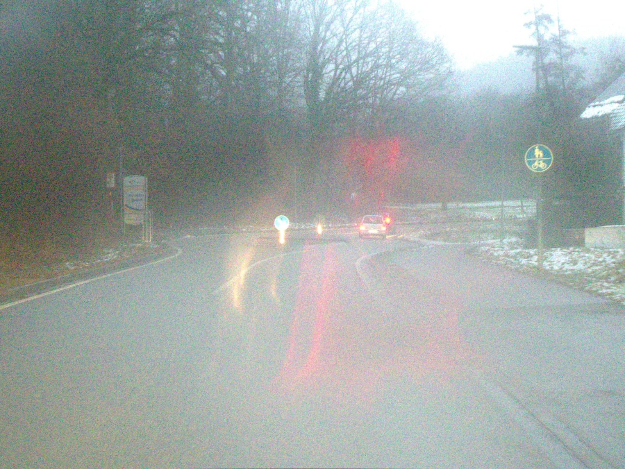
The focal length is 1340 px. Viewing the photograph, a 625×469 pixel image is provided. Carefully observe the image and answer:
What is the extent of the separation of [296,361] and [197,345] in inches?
77.7

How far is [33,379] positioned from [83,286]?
14.8 m

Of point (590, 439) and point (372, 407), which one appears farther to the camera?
point (372, 407)

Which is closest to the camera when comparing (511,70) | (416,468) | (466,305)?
(416,468)

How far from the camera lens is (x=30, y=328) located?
17.3 metres

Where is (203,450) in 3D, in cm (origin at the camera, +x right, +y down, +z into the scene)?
(-70, 137, 855)

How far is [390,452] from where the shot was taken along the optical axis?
338 inches

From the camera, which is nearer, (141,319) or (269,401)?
(269,401)

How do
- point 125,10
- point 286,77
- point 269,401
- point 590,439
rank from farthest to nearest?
point 286,77
point 125,10
point 269,401
point 590,439

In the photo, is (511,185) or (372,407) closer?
(372,407)

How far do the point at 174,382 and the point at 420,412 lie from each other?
266 cm

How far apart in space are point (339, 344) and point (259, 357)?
1.84m

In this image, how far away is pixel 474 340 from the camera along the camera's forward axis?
16.6 meters

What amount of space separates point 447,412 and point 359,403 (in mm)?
797

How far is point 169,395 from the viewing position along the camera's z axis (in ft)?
35.9

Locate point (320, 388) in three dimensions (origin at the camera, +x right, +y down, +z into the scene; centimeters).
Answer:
(6, 132, 1154)

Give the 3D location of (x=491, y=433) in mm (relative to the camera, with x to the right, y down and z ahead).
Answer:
(1251, 1382, 9394)

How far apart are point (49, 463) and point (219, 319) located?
36.2ft

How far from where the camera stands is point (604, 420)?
9916 millimetres

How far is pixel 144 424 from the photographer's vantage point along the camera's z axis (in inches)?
374

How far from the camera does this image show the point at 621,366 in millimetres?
13208

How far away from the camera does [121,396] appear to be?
1105 cm

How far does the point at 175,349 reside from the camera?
1453 cm
